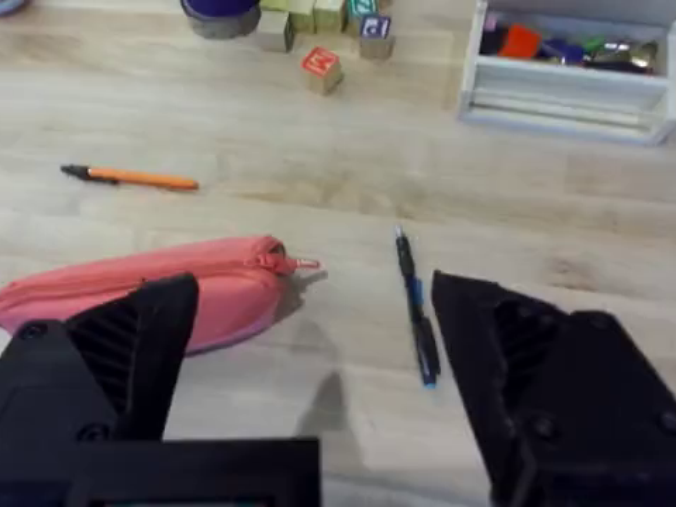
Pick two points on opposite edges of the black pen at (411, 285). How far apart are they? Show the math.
Actual size ≈ 14.1 cm
Edge pixels: (399, 227), (434, 386)
Size in the image = sqrt((434 - 399)^2 + (386 - 227)^2) = 163 px
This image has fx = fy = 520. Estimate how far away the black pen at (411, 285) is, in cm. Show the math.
Distance from the camera = focal length * actual size / size in the image = 520 * 14.1 / 163 = 45.0 cm
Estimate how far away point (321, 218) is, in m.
0.481
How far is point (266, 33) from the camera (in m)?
0.544
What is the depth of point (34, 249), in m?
0.501
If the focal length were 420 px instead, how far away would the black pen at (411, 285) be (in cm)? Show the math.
Distance from the camera = focal length * actual size / size in the image = 420 * 14.1 / 163 = 36.3 cm
